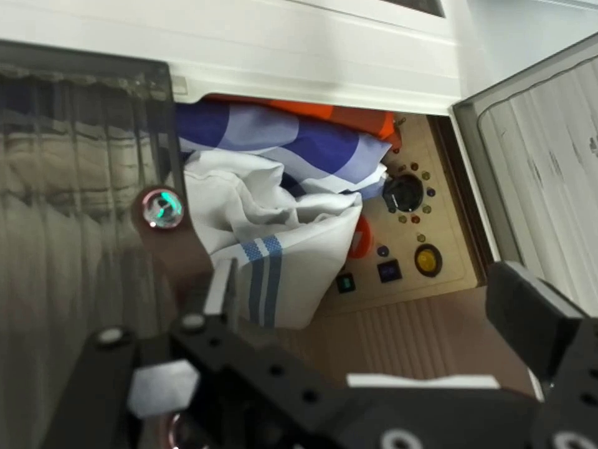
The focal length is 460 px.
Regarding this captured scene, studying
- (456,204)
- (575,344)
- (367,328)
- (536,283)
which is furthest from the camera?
(367,328)

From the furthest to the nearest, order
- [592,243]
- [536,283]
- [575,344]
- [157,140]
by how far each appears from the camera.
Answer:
[592,243], [157,140], [536,283], [575,344]

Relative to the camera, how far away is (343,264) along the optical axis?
36.3 cm

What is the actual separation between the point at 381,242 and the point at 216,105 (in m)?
0.17

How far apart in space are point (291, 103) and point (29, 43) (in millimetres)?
139

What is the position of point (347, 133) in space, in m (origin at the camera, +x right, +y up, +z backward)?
(0.030, 0.056, -0.284)

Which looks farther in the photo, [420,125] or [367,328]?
[367,328]

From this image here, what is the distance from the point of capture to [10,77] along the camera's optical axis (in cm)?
15.4

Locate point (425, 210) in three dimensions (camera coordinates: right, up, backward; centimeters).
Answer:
(8.5, 0.9, -31.3)

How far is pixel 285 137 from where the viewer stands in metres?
0.27

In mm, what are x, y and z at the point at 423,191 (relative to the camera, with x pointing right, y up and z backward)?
(84, 23, -315)

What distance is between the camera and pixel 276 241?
32.2 centimetres

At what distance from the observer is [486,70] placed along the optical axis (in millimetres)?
306

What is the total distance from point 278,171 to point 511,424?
0.781 ft

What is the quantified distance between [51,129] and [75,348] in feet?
0.25

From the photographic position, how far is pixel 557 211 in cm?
25.6

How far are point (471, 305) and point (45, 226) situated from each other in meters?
0.27

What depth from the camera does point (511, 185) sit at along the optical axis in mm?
269

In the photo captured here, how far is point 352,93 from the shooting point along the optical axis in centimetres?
24.6

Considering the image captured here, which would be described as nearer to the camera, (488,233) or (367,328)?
(488,233)

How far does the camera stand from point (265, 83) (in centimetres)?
21.3

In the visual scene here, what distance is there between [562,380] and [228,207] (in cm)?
26.5

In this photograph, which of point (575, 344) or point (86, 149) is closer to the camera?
point (575, 344)
